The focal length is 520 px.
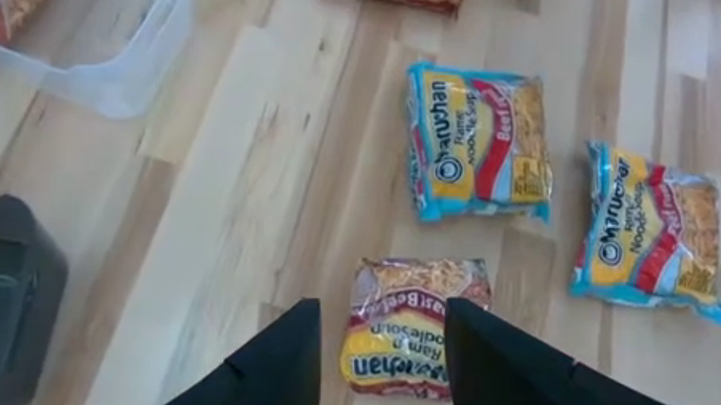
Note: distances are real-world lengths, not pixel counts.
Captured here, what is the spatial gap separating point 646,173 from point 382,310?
26.2cm

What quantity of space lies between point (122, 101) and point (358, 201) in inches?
7.92

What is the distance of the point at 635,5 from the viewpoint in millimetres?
560

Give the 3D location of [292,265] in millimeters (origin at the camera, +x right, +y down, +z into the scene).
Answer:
(-52, 48, 392)

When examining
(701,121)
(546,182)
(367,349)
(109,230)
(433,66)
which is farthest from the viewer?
(701,121)

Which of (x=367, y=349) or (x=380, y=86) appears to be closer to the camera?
(x=367, y=349)

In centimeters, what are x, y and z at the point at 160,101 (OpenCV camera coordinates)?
(-16.6, -8.4, 42.5)

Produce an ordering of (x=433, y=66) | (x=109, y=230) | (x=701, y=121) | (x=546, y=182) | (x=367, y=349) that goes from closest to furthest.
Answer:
(x=367, y=349) < (x=109, y=230) < (x=546, y=182) < (x=433, y=66) < (x=701, y=121)

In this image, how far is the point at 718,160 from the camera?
50.1 centimetres

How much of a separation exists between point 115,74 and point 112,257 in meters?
0.133

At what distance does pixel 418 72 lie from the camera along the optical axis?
0.447 meters

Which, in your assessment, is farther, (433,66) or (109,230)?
(433,66)

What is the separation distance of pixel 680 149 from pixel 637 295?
6.72 inches

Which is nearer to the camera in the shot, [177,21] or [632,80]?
[177,21]

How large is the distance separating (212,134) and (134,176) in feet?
0.230

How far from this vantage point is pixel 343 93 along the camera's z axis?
1.503ft

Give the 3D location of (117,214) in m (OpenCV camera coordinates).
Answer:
(-0.185, 0.009, 0.383)

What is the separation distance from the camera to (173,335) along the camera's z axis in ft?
1.171

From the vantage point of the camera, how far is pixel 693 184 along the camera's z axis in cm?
43.9

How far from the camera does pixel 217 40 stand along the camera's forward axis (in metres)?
0.456

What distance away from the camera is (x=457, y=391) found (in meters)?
0.096

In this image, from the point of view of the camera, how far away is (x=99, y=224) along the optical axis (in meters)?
0.377

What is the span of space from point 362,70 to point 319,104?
0.054m
